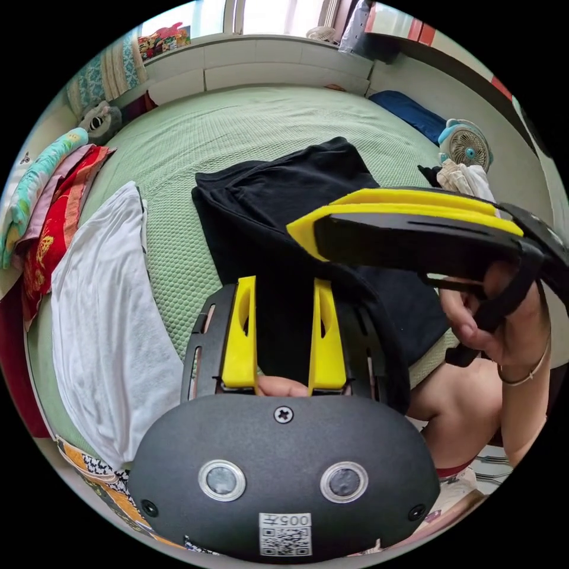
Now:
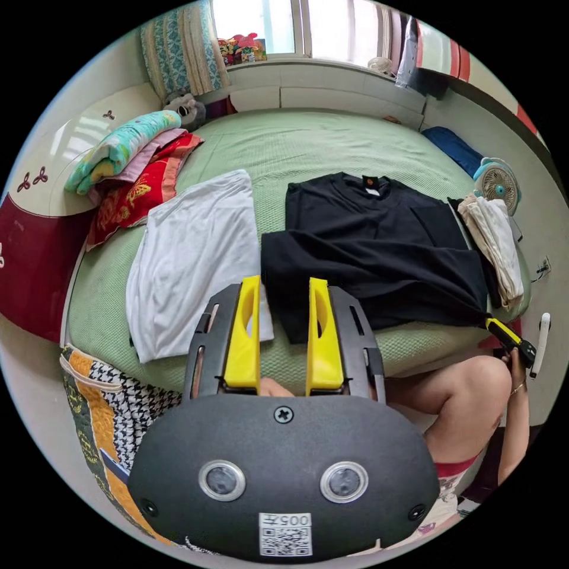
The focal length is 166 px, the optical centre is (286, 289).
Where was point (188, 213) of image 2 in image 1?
[77, 275]
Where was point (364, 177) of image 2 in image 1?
[313, 148]
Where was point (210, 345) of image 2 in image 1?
on the gripper
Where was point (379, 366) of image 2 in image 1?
on the gripper
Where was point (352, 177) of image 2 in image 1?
[296, 153]
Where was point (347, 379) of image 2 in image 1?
on the gripper
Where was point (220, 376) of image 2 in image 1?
on the gripper
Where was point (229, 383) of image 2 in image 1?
on the gripper
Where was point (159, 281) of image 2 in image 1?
[78, 387]
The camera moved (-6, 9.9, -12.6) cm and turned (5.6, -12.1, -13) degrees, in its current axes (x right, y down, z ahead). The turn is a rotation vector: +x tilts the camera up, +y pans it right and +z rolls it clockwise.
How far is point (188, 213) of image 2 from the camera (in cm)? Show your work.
Same point in image 1: (77, 275)
Lens distortion: too large to triangulate
Estimated depth ≈ 32.4 cm
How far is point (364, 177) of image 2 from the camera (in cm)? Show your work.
Same point in image 1: (313, 148)
Lens distortion: too large to triangulate
Estimated depth ≈ 37.9 cm
